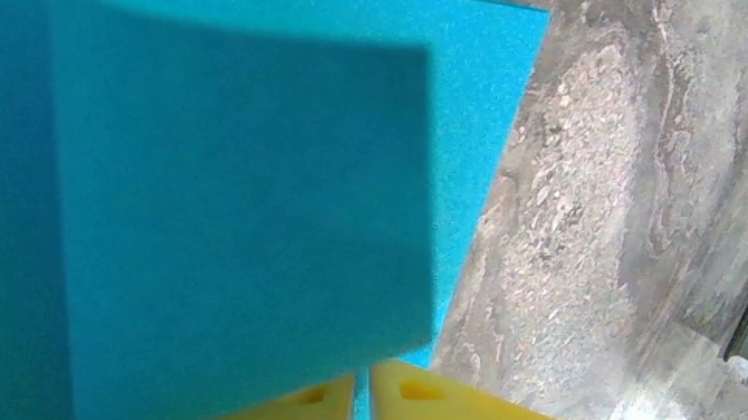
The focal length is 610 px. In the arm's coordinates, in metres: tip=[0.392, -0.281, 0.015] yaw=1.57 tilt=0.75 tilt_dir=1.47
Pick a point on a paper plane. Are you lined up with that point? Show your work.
Paper plane: pixel (233, 213)
Spot straight below the gripper: (346, 386)
Offset right in the picture ~ -0.016 m
Offset up in the picture ~ 0.040 m
Picture right, in the arm's axes = (cos(yaw), sin(yaw)) = (cos(1.57), sin(1.57)) = (0.001, 1.000)
Picture up, in the arm's axes = (-sin(yaw), cos(yaw)) = (-1.000, 0.001)
Move = offset right * picture right + offset up * picture up = -0.016 * (0.001, 1.000) + 0.040 * (-1.000, 0.001) = (-0.040, -0.016) m
Target = tip + move = (0.392, -0.281) + (-0.040, -0.016) = (0.352, -0.297) m
Length of the move = sqrt((-0.040)**2 + (-0.016)**2) = 0.043 m
Lined up (within 0.02 m)? 0.043 >= 0.02, so no
